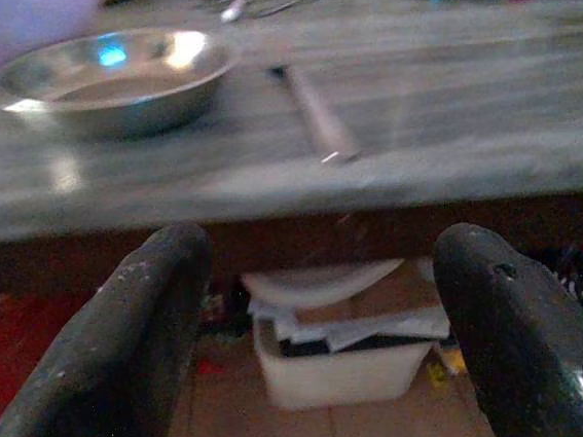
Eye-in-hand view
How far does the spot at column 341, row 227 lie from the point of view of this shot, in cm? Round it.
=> 22 cm
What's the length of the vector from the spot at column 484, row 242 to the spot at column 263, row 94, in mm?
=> 220 mm
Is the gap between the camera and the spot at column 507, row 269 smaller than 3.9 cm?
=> no
